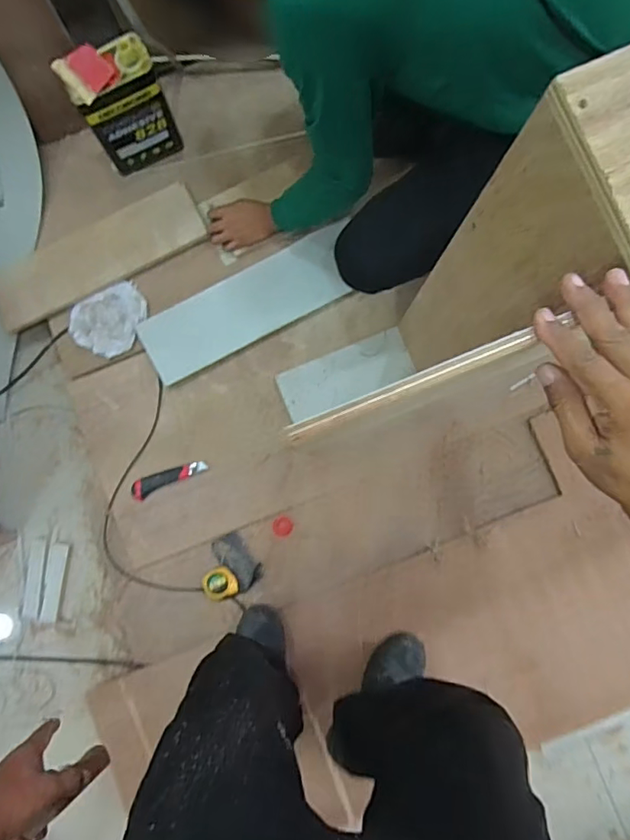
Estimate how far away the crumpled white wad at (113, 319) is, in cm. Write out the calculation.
Opposite edges: (73, 340), (147, 303)
True size across the line of sight ~ 18.7 cm
Size in pixels = sqrt((147 - 73)**2 + (340 - 303)**2) = 83 px
Focal length ~ 530 px
Depth = focal length * true size / size in pixels = 530 * 18.7 / 83 = 119.4 cm
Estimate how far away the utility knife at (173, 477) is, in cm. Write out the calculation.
Opposite edges: (131, 496), (205, 462)
True size across the line of sight ~ 17.8 cm
Size in pixels = sqrt((205 - 131)**2 + (496 - 462)**2) = 81 px
Depth = focal length * true size / size in pixels = 530 * 17.8 / 81 = 116.5 cm
